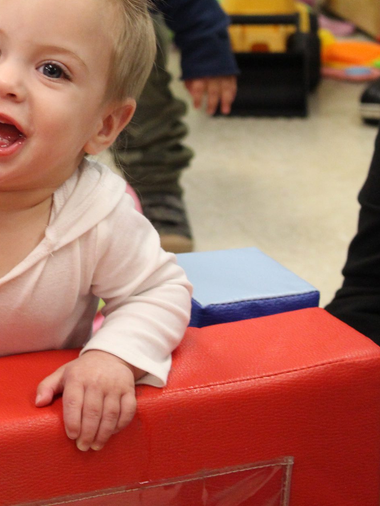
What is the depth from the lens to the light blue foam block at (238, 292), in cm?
215.4
